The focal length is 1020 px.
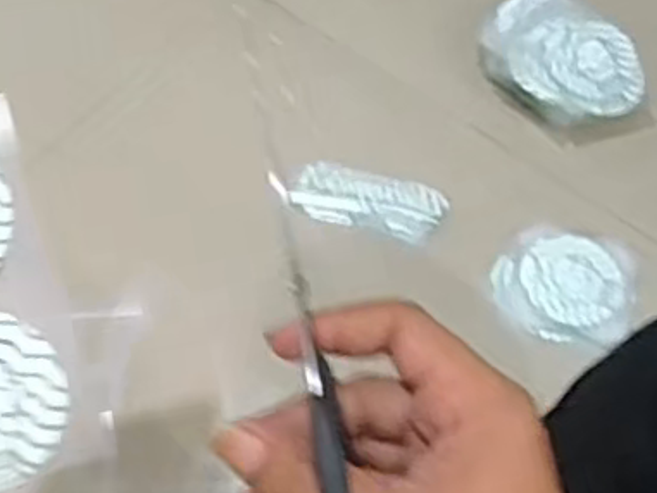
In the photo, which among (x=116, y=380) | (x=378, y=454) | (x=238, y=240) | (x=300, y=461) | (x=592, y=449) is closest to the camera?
(x=300, y=461)

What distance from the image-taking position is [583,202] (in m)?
0.79

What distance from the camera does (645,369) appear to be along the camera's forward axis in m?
0.45

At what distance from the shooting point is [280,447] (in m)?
0.34

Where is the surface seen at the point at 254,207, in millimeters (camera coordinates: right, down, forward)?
(-56, -29, 767)

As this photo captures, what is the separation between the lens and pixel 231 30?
84.5 cm

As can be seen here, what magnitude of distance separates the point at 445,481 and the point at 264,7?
59.7cm

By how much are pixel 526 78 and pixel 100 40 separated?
1.152ft

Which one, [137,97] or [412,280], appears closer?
[412,280]

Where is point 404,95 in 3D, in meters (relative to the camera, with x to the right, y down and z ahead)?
(0.061, -0.123, 0.842)

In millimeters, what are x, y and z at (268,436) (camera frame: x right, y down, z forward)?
(-20, 63, 340)

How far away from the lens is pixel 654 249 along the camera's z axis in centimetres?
77.9

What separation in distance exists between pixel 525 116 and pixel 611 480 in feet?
1.42

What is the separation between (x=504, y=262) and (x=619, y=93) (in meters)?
0.16

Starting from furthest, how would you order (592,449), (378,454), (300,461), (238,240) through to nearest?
1. (238,240)
2. (592,449)
3. (378,454)
4. (300,461)

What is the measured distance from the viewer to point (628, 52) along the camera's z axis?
795 mm

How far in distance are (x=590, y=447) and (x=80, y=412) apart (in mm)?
336

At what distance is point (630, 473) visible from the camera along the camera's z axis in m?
0.43

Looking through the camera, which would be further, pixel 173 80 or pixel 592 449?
pixel 173 80

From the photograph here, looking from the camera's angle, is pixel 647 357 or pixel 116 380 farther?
pixel 116 380

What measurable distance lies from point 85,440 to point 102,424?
0.01 meters

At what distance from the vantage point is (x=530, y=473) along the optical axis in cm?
33.9

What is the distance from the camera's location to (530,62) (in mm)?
785
